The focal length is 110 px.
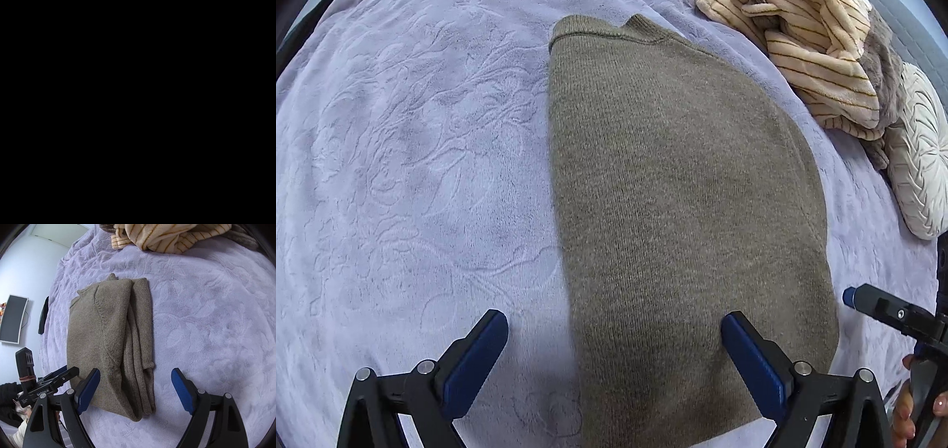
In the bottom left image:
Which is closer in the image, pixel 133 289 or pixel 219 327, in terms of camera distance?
pixel 219 327

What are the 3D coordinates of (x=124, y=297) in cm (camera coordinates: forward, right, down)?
(15.9, -1.8, -7.2)

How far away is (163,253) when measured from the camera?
132 millimetres

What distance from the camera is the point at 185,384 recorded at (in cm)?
8.1

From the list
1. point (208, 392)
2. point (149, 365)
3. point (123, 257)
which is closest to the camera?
point (208, 392)

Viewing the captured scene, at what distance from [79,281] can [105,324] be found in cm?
33.1

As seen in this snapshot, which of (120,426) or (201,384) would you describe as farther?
(120,426)

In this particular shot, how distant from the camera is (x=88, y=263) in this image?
1.106ft

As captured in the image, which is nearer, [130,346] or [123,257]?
[130,346]

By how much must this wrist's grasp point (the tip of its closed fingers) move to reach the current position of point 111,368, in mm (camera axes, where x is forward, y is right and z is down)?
(17, -36, 3)

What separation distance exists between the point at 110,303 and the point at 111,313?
17 millimetres

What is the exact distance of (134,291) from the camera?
16.6 centimetres

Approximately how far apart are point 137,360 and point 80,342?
129mm

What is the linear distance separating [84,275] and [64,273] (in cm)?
47.3

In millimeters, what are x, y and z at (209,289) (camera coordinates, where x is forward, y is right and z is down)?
(104, 99, -70)

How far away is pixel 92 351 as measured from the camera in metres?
0.18

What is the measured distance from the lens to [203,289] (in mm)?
109

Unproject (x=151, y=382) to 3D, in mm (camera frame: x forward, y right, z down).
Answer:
(142, 22, 58)

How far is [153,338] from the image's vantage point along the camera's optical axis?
149mm

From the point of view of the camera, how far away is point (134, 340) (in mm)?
153

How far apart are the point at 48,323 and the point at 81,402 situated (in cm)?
70.6

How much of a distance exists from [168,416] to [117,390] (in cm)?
8.3

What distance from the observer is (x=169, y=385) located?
126 mm

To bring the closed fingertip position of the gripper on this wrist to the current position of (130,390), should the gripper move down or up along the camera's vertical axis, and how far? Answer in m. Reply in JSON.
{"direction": "down", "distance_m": 0.036}

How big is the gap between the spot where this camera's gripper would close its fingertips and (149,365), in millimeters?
22

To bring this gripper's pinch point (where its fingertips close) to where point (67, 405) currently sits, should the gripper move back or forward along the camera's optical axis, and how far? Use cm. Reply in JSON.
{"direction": "back", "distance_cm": 7.5}

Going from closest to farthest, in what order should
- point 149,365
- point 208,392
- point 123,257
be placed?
point 208,392 → point 149,365 → point 123,257
